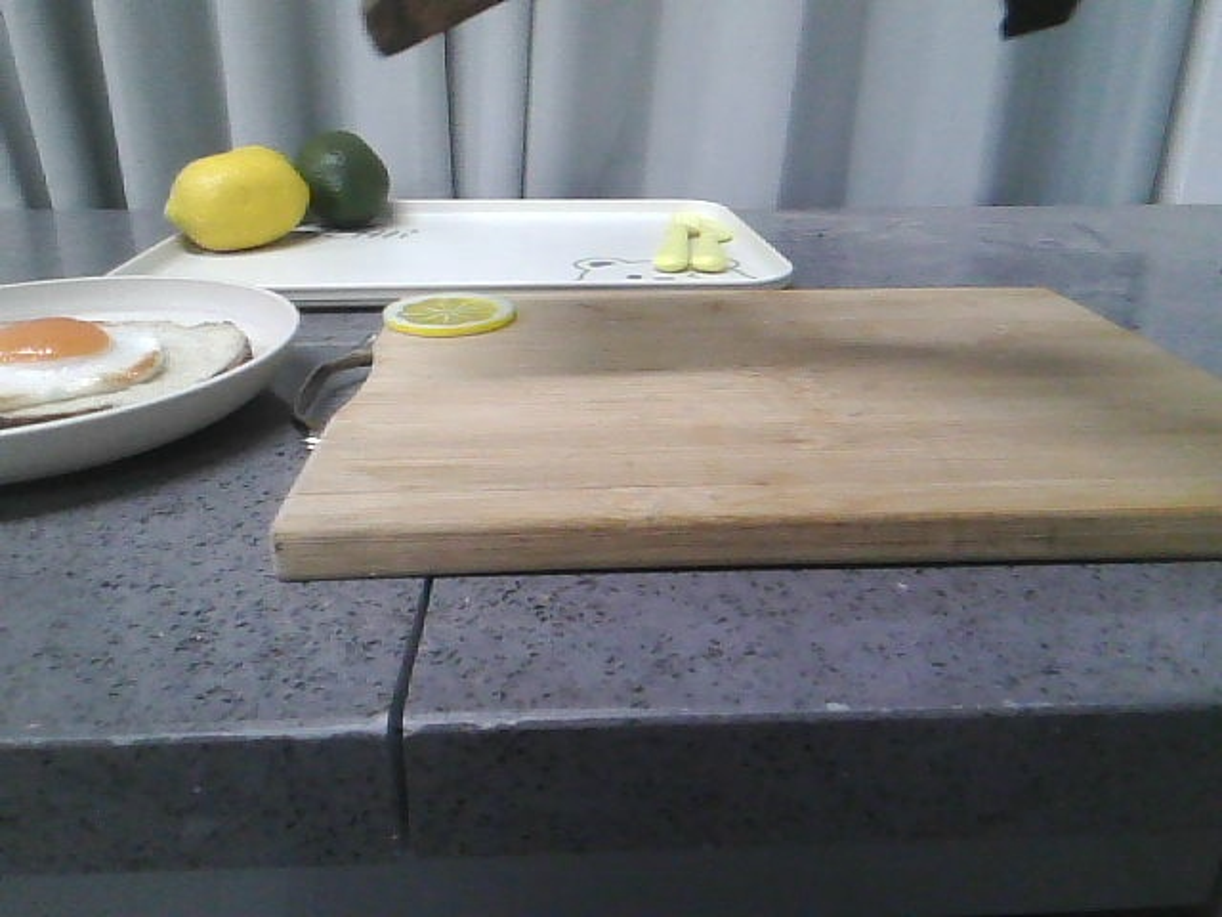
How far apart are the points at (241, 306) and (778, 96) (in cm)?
52.3
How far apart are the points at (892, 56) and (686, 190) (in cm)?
21.2
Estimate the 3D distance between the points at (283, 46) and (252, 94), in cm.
5.2
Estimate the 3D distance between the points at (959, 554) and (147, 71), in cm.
77.0
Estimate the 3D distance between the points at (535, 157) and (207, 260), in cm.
29.1
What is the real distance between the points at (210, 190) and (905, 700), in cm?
53.4
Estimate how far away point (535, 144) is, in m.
0.778
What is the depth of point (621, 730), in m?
0.209
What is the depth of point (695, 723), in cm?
20.9
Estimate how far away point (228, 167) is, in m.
0.590
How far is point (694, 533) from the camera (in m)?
0.255
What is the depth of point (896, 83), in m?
0.830
